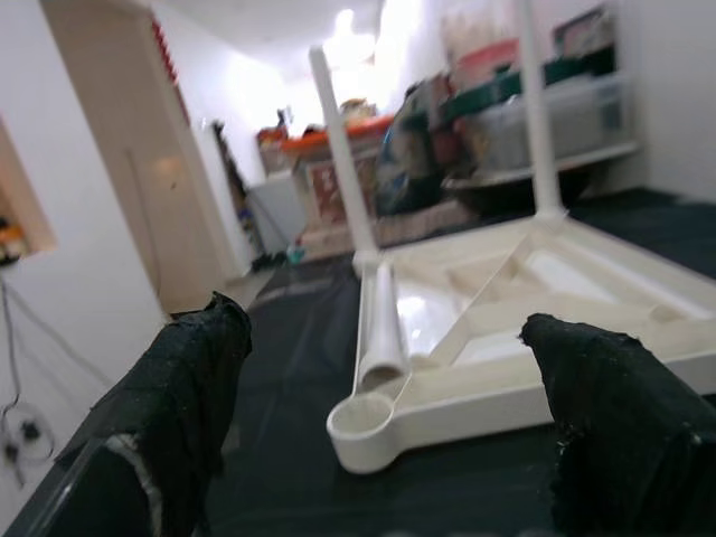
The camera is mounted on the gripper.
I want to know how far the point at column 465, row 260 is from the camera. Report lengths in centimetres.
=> 75.7 centimetres.
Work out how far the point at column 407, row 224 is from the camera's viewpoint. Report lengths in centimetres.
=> 133.4 centimetres.
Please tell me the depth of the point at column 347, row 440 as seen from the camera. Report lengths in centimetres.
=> 33.6 centimetres.
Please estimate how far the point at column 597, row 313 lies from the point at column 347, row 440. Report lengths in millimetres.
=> 283 millimetres.
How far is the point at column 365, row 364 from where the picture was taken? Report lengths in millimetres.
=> 426 millimetres.
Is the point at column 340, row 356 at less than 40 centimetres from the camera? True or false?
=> False.
